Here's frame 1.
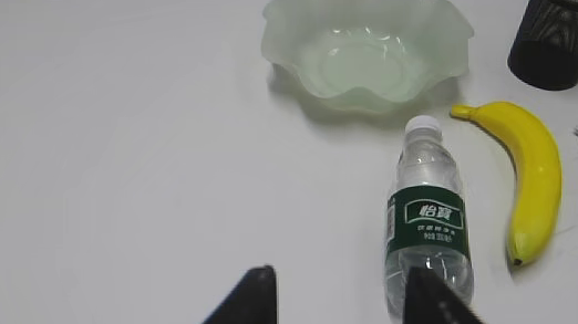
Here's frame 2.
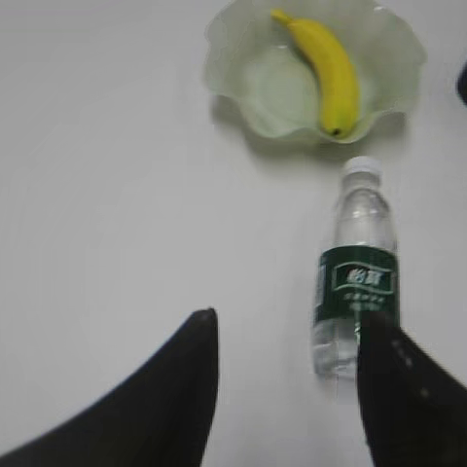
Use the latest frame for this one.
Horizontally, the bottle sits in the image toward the right.
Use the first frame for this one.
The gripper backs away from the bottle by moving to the left.
